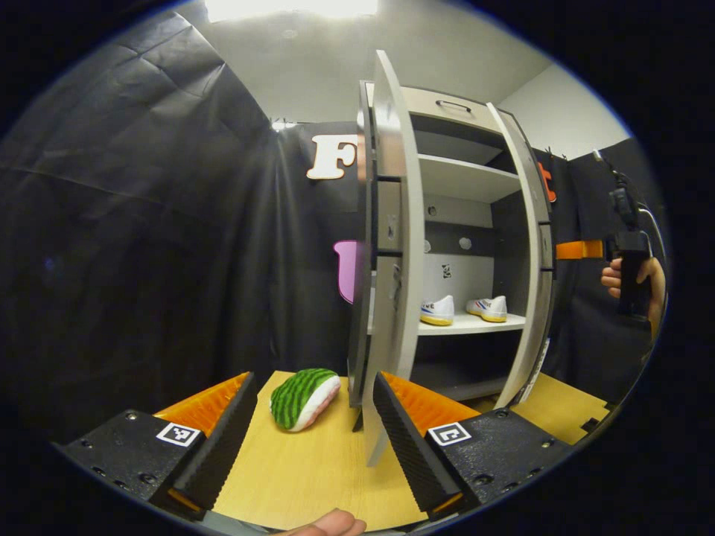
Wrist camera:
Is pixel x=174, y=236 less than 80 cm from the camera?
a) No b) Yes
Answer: b
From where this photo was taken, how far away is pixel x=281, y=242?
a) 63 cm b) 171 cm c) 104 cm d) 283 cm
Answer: c
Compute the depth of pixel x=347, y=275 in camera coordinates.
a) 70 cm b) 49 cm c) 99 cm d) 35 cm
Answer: c
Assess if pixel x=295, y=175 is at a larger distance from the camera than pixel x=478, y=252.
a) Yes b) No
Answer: a
